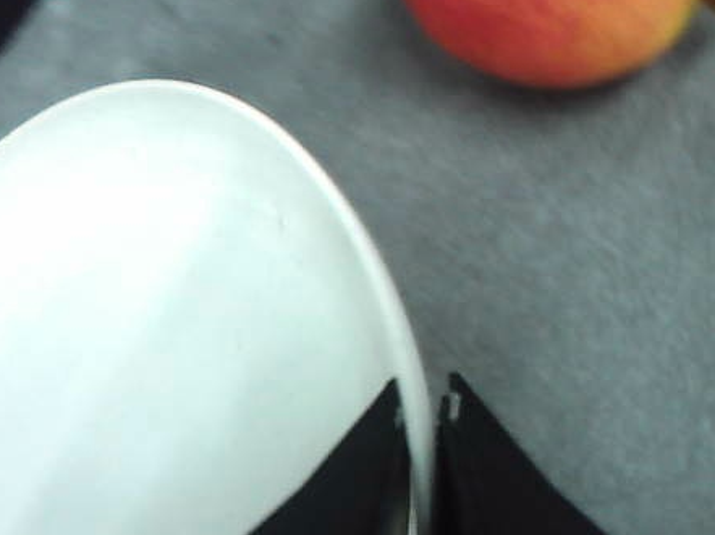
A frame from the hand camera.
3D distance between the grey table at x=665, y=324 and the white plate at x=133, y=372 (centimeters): 12.7
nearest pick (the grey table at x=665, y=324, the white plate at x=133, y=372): grey table
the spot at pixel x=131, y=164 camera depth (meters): 0.186
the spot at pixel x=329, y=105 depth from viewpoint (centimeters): 20.4
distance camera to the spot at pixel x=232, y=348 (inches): 6.5
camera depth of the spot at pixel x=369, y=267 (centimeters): 12.9
